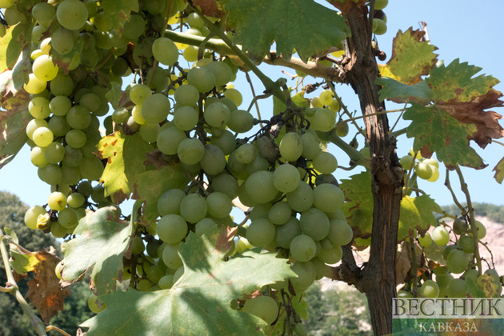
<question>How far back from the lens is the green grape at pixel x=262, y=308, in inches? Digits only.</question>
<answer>12.1</answer>
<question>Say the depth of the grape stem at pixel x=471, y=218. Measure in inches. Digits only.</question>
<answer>17.9</answer>
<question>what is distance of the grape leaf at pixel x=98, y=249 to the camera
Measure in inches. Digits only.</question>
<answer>14.0</answer>
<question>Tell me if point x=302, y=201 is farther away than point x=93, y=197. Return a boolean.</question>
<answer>false</answer>
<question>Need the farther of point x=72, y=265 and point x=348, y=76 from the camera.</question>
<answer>point x=348, y=76</answer>
